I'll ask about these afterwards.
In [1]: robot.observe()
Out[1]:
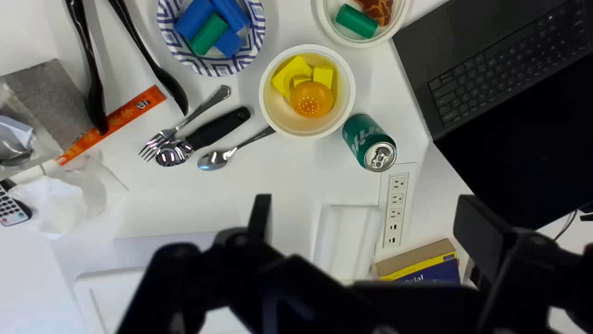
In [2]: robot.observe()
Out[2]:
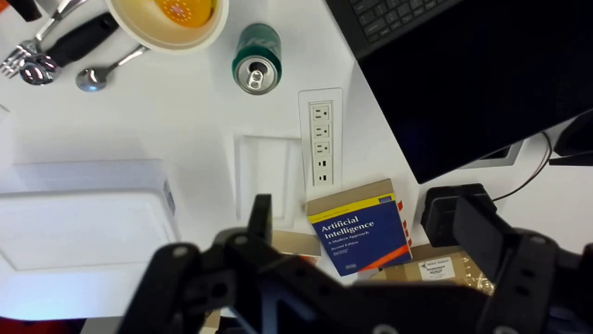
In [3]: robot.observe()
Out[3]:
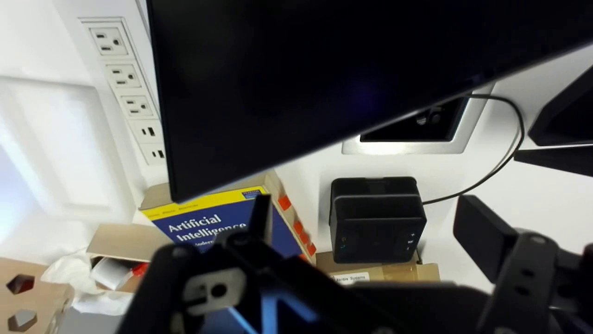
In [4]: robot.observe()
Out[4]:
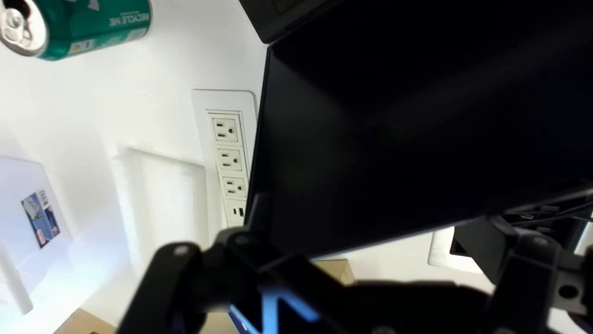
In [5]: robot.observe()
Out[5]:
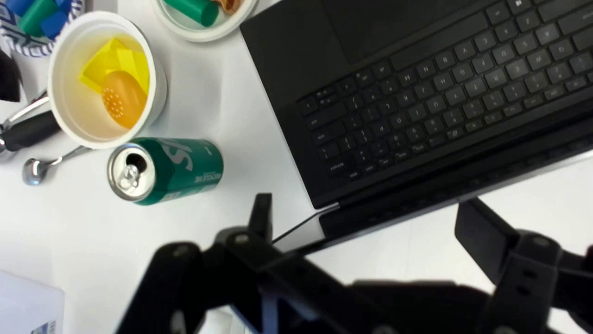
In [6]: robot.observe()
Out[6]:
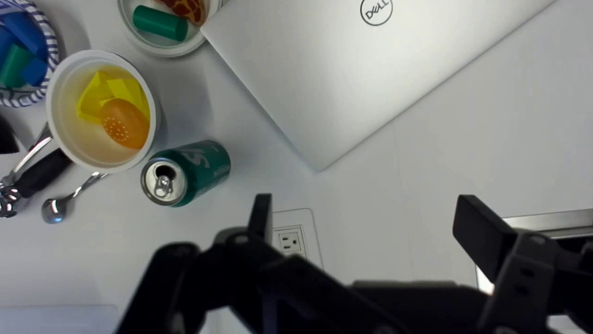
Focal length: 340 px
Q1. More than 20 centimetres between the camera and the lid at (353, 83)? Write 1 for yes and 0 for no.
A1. 1

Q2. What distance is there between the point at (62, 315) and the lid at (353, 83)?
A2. About 60.6 centimetres.

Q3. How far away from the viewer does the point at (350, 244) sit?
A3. About 47.0 centimetres.

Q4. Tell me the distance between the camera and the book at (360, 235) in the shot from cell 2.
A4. About 75.7 centimetres.

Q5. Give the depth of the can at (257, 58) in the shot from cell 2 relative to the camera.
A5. About 42.2 centimetres.

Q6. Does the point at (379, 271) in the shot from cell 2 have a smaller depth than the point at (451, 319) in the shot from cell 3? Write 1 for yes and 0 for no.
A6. 0

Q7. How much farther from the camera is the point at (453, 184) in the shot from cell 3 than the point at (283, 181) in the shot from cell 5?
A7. 10.5 centimetres.

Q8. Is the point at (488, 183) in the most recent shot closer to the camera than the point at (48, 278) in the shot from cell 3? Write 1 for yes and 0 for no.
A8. 1

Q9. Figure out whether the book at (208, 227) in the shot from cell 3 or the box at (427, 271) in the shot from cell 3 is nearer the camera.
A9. The book.

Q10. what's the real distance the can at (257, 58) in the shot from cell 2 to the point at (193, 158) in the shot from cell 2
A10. About 30.5 centimetres.

